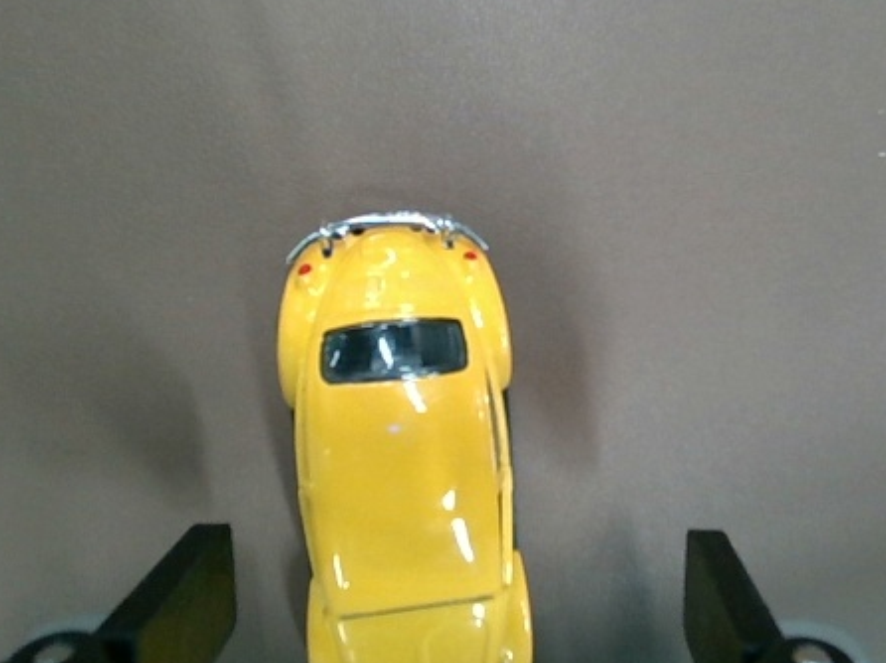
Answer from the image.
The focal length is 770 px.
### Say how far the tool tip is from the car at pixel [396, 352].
about 5 centimetres

